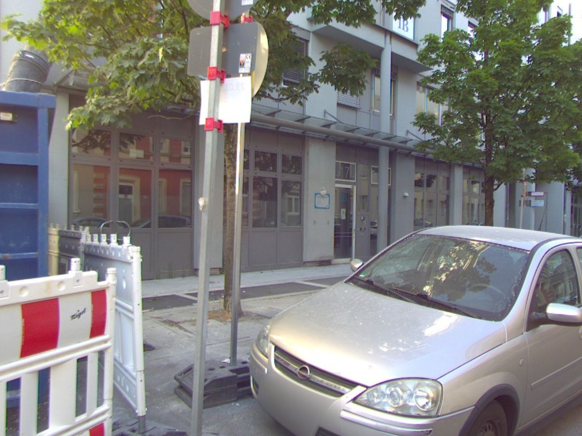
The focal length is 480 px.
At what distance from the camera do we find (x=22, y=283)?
314 centimetres

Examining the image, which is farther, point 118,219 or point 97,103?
point 118,219

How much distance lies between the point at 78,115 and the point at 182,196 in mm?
5207

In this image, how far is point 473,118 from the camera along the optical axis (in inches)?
461

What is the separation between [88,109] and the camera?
207 inches

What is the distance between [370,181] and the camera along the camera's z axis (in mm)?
14982

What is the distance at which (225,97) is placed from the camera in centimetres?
238

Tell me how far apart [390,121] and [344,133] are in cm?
407

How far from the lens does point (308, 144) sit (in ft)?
42.7

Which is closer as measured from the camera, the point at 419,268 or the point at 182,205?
the point at 419,268

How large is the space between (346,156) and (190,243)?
5696 millimetres

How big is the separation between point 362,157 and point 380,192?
4.03 feet

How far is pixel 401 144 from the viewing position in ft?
45.7

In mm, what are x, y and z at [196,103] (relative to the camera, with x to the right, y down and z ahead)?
(-1112, -1299, 5680)

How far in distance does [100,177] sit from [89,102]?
20044 millimetres

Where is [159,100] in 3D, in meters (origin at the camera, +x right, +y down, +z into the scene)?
(-1.52, -1.32, 5.58)

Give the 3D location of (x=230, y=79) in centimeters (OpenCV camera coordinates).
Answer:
(-30, -66, 237)

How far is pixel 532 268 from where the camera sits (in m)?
3.28

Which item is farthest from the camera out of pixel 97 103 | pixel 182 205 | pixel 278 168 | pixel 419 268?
pixel 278 168

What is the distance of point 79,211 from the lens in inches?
358

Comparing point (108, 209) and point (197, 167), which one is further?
point (197, 167)

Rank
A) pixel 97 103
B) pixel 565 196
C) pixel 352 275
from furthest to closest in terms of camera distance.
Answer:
pixel 565 196 > pixel 97 103 > pixel 352 275

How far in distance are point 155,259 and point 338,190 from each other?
328 inches
